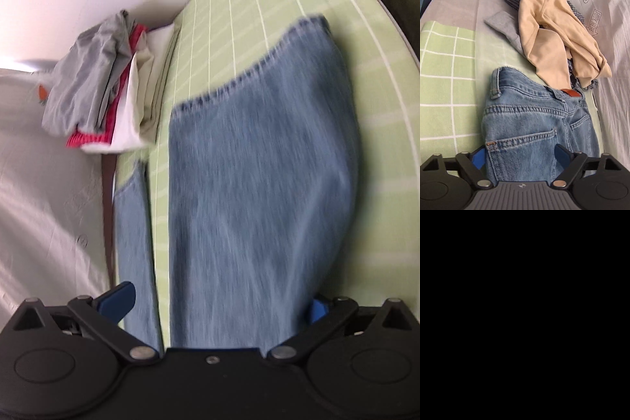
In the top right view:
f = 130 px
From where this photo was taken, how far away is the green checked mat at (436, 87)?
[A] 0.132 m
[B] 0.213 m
A
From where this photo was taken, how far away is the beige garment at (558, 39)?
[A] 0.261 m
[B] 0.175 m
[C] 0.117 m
A
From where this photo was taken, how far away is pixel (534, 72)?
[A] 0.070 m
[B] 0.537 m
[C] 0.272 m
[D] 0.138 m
C
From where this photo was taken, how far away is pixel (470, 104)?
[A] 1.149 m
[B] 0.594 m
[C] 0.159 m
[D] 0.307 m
C
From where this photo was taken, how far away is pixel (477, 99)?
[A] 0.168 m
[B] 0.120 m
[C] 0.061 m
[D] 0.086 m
A
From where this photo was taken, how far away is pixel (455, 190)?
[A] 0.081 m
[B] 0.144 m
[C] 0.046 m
C
